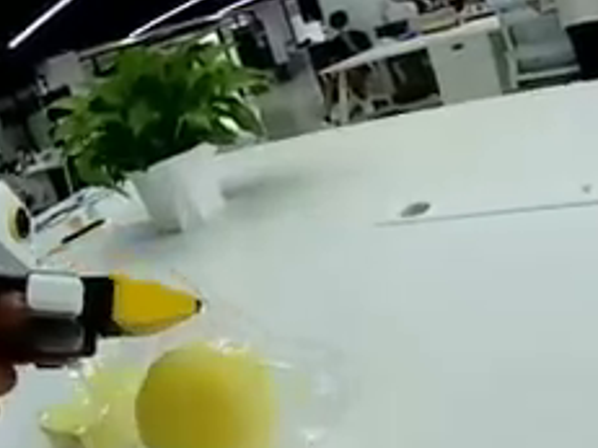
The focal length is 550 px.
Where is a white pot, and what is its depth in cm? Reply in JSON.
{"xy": [179, 192], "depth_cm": 89.7}
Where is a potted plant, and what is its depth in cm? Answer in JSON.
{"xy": [151, 123], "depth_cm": 82.6}
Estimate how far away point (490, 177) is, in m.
0.678
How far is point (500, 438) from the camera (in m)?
0.288
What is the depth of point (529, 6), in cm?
288.7
